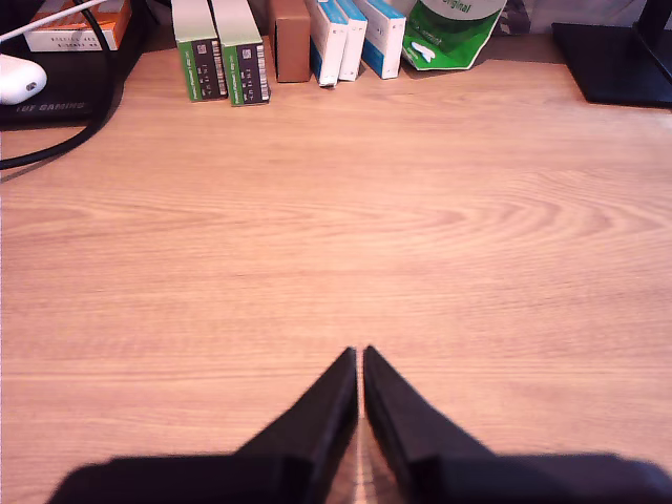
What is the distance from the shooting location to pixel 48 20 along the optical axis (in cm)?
36.2

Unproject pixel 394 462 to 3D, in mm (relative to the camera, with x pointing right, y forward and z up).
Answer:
(8, 85, -36)

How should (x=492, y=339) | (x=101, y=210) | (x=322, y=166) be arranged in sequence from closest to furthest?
(x=492, y=339) < (x=101, y=210) < (x=322, y=166)

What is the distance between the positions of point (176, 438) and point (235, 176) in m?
0.181

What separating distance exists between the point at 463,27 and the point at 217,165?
287 millimetres

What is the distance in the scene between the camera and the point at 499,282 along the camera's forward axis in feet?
0.834

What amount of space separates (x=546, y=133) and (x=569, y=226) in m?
0.114

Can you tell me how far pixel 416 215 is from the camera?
29.3 cm

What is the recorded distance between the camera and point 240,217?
286 millimetres

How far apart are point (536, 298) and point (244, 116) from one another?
25.9 centimetres

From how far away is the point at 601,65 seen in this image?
44.7cm

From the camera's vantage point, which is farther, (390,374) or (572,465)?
(390,374)

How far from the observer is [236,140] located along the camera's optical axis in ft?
1.147

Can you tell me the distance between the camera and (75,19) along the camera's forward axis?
0.394m

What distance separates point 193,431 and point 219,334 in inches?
1.89

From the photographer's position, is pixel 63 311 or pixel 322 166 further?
pixel 322 166

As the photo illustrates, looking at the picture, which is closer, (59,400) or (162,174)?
(59,400)

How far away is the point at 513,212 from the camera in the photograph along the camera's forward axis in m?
0.298

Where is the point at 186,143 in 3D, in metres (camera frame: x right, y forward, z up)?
(-0.116, 0.344, 0.086)

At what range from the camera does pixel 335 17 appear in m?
0.395

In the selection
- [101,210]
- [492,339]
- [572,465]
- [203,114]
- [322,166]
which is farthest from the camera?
[203,114]

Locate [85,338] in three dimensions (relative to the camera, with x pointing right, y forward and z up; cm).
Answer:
(-12.1, 22.0, -3.5)

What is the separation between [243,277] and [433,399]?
0.115m
